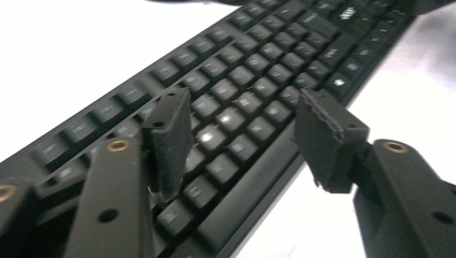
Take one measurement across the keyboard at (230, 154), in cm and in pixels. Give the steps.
Real size ≈ 13.0 cm
Edges: (166, 55), (267, 209)
Size in the image = sqrt((267 - 166)^2 + (209 - 55)^2) = 184 px
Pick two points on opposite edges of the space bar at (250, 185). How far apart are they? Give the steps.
Real size ≈ 1.6 cm
Edges: (242, 178), (262, 196)
Size in the image = sqrt((262 - 242)^2 + (196 - 178)^2) = 27 px
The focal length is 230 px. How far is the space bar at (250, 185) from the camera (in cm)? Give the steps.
Depth = focal length * real size / size in the image = 230 * 1.6 / 27 = 13.6 cm
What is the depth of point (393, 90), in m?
0.212
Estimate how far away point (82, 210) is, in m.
0.054
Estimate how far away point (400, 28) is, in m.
0.232
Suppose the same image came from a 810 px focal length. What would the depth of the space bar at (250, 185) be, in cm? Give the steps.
Depth = focal length * real size / size in the image = 810 * 1.6 / 27 = 48.0 cm
